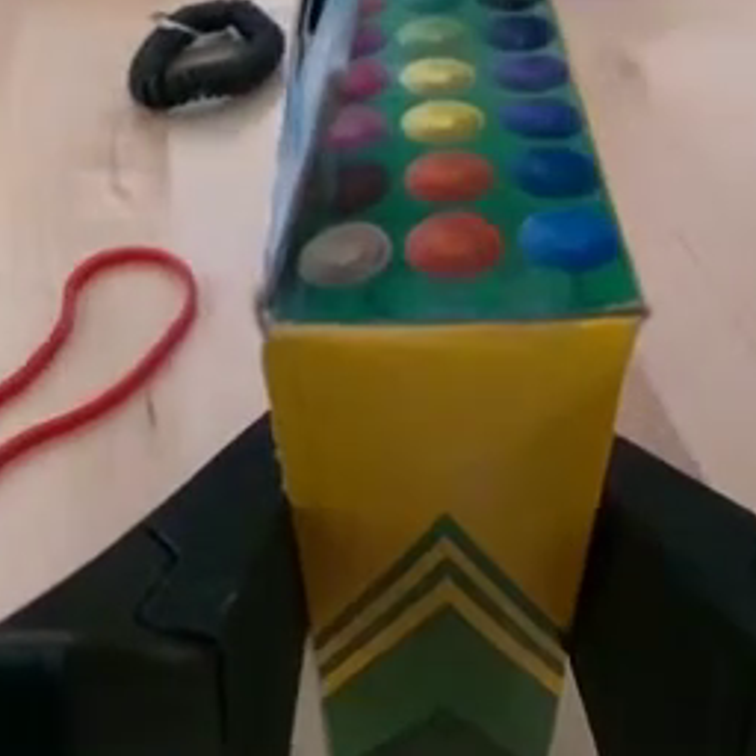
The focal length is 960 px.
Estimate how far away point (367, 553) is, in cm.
7.8
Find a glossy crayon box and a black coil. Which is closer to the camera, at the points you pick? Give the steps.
Glossy crayon box: pixel (456, 311), depth: about 6.7 cm
Black coil: pixel (166, 87), depth: about 27.0 cm
Comparison: 6.7 < 27.0
Closer: glossy crayon box
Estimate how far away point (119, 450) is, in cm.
18.0
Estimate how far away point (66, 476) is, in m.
0.18
